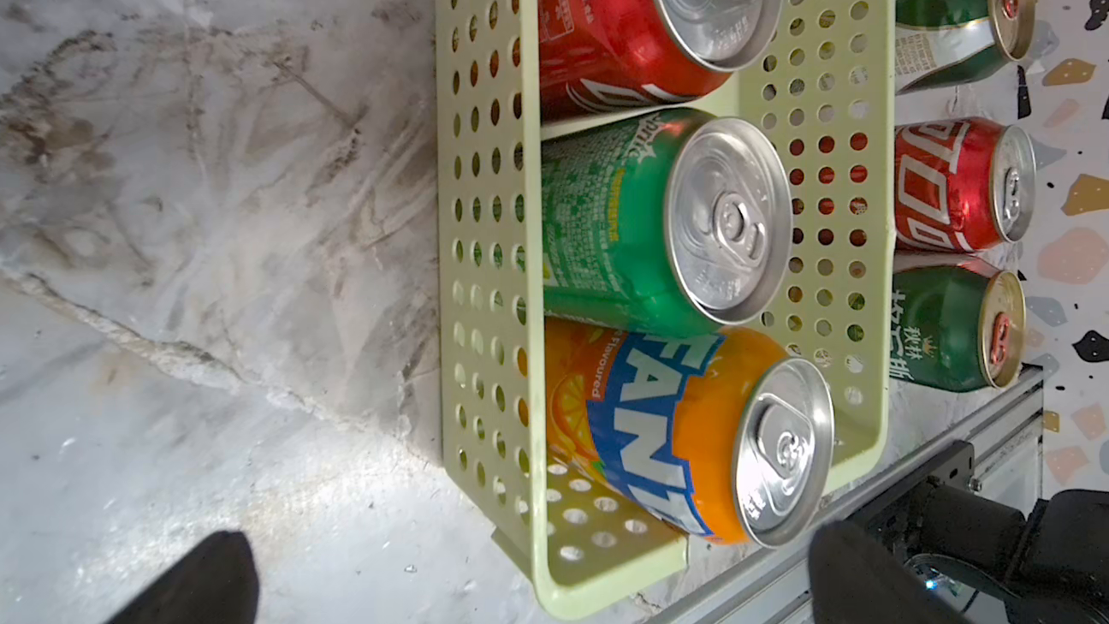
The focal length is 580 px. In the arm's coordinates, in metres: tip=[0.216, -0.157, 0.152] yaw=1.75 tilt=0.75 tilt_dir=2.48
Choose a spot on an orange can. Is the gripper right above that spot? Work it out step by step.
Orange can: pixel (696, 424)
Going straight down, the gripper lands at: (309, 379)
Gap right in the image ≈ 0.082 m
Gap up in the image ≈ -0.004 m
Image right, in the arm's axes = (cos(yaw), sin(yaw)) = (cos(1.75), sin(1.75)) = (-0.178, 0.984)
Image up, in the arm's axes = (-sin(yaw), cos(yaw)) = (-0.984, -0.178)
Move = gap right × image right + gap up × image up = 0.082 × (-0.178, 0.984) + (-0.004) × (-0.984, -0.178) = (-0.011, 0.081) m
Target = tip + move = (0.216, -0.157) + (-0.011, 0.081) = (0.205, -0.076) m
Distance to move = √((-0.011)² + 0.081²) = 0.082 m
Lined up (within 0.02 m)? 0.082 ≥ 0.02, so no
